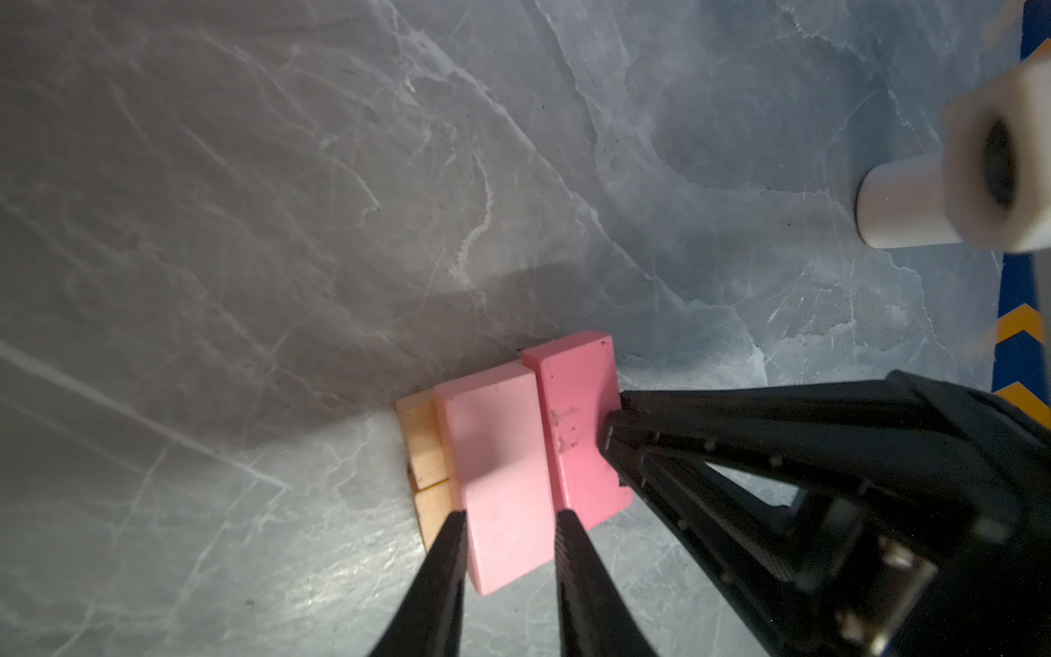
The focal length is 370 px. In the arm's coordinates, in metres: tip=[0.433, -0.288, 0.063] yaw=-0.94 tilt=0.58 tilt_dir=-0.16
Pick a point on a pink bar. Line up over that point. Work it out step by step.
Pink bar: pixel (487, 404)
Spot straight below the gripper: (484, 500)
Error right in the image ≈ 0.001 m
Error up in the image ≈ 0.027 m
Image right, in the arm's axes = (cos(yaw), sin(yaw)) = (cos(-0.94), sin(-0.94)) = (0.590, -0.808)
Image up, in the arm's axes = (-sin(yaw), cos(yaw)) = (0.808, 0.590)
Move = error right × image right + error up × image up = 0.001 × (0.590, -0.808) + 0.027 × (0.808, 0.590) = (0.022, 0.015) m
Goal = tip + move = (0.433, -0.288) + (0.022, 0.015) = (0.455, -0.273) m
Length of the move = √(0.022² + 0.015²) = 0.027 m
Lined up to begin with (within 0.02 m)? 0.027 ≥ 0.02, so no
